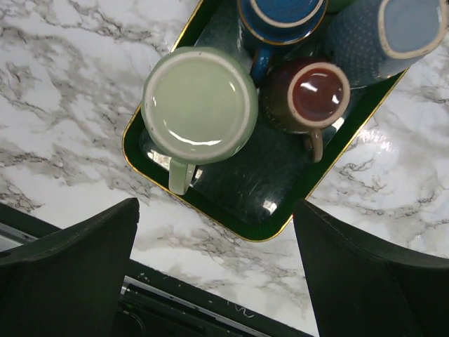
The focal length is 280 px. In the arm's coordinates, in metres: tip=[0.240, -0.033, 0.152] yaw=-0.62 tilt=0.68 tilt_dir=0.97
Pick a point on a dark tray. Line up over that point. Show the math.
Dark tray: pixel (248, 192)
Where the gripper would land: (222, 163)
Gap right in the image ≈ 0.028 m
Gap up in the image ≈ -0.031 m
Image right, in the arm's axes = (cos(yaw), sin(yaw)) = (cos(-0.62), sin(-0.62)) = (0.814, -0.581)
Image up, in the arm's axes = (-sin(yaw), cos(yaw)) = (0.581, 0.814)
Move = gap right × image right + gap up × image up = 0.028 × (0.814, -0.581) + (-0.031) × (0.581, 0.814) = (0.005, -0.042) m
New position = tip + move = (0.240, -0.033) + (0.005, -0.042) = (0.245, -0.075) m
Distance to move = √(0.005² + (-0.042)²) = 0.042 m
Lined up to begin with (within 0.02 m)? 0.042 ≥ 0.02, so no
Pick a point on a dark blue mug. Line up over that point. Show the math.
Dark blue mug: pixel (275, 24)
Where the gripper would land: (222, 163)
Gap right in the image ≈ 0.038 m
Gap up in the image ≈ 0.107 m
Image right, in the arm's axes = (cos(yaw), sin(yaw)) = (cos(-0.62), sin(-0.62)) = (0.814, -0.581)
Image up, in the arm's axes = (-sin(yaw), cos(yaw)) = (0.581, 0.814)
Move = gap right × image right + gap up × image up = 0.038 × (0.814, -0.581) + 0.107 × (0.581, 0.814) = (0.093, 0.065) m
New position = tip + move = (0.240, -0.033) + (0.093, 0.065) = (0.333, 0.032) m
Distance to move = √(0.093² + 0.065²) = 0.113 m
Lined up to begin with (within 0.02 m)? 0.113 ≥ 0.02, so no
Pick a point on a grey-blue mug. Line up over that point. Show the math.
Grey-blue mug: pixel (376, 38)
Where the gripper would land: (222, 163)
Gap right in the image ≈ 0.102 m
Gap up in the image ≈ 0.097 m
Image right, in the arm's axes = (cos(yaw), sin(yaw)) = (cos(-0.62), sin(-0.62)) = (0.814, -0.581)
Image up, in the arm's axes = (-sin(yaw), cos(yaw)) = (0.581, 0.814)
Move = gap right × image right + gap up × image up = 0.102 × (0.814, -0.581) + 0.097 × (0.581, 0.814) = (0.139, 0.020) m
New position = tip + move = (0.240, -0.033) + (0.139, 0.020) = (0.379, -0.013) m
Distance to move = √(0.139² + 0.020²) = 0.140 m
Lined up to begin with (within 0.02 m)? 0.140 ≥ 0.02, so no
